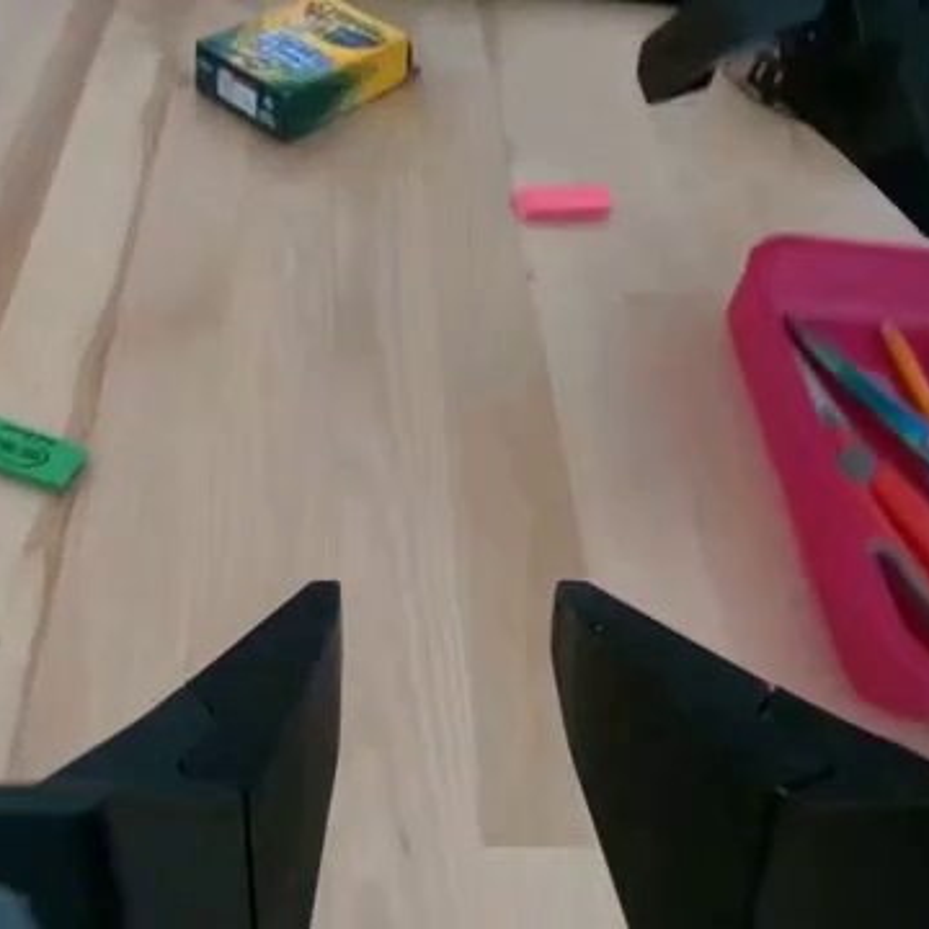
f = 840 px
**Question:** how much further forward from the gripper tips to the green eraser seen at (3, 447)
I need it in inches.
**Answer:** 7.6 in

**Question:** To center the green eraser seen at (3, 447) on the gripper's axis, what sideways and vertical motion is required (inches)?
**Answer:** left: 5.6 in; down: 1.7 in

